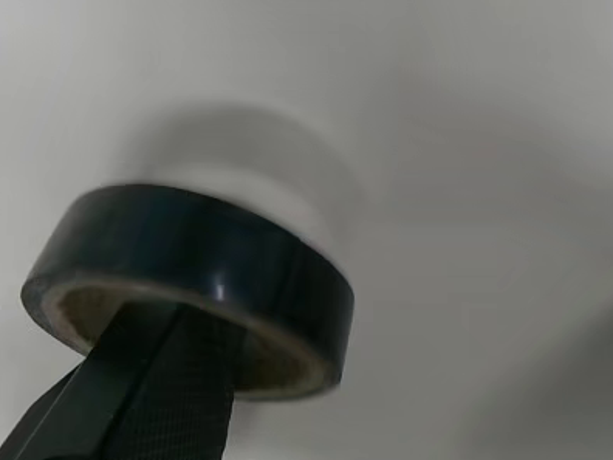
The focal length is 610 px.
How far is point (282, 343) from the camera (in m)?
0.08
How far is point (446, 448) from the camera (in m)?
0.10
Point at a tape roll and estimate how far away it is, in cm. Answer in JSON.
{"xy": [219, 270], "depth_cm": 7.1}
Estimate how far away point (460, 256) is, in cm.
9.9
